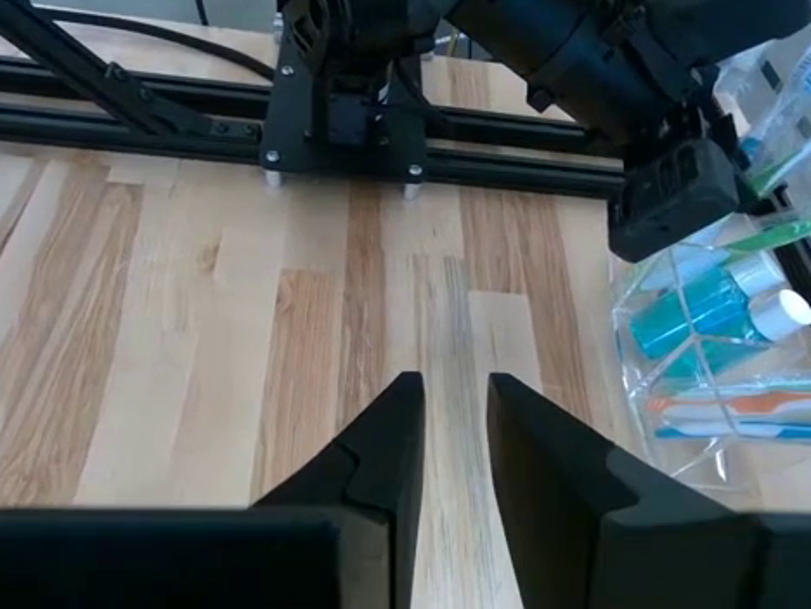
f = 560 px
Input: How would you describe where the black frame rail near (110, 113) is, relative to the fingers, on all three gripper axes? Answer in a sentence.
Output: To land the fingertips on the black frame rail near (110, 113), translate the gripper 22.1 cm to the left, 3.9 cm up and 32.4 cm forward.
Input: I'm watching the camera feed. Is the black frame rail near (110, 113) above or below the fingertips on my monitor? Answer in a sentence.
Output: In the camera image, the black frame rail near (110, 113) is above the fingertips.
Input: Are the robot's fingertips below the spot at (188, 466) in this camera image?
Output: No.
